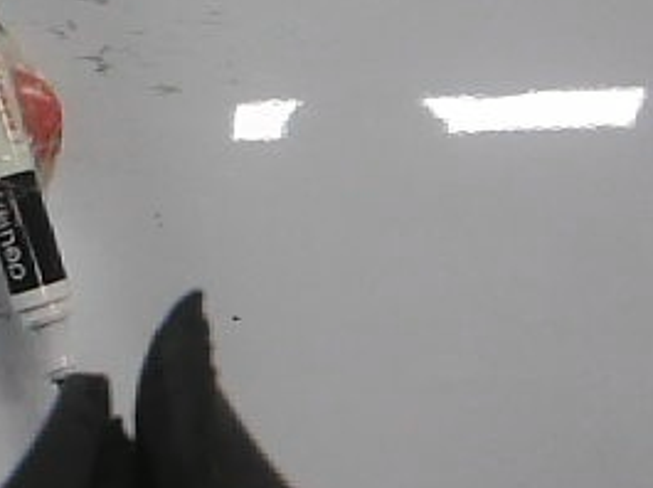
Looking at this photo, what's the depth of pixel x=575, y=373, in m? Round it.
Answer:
About 0.32 meters.
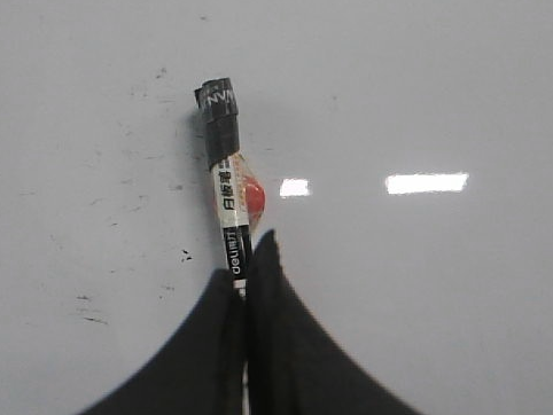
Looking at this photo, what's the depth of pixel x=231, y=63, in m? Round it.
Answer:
About 0.33 meters.
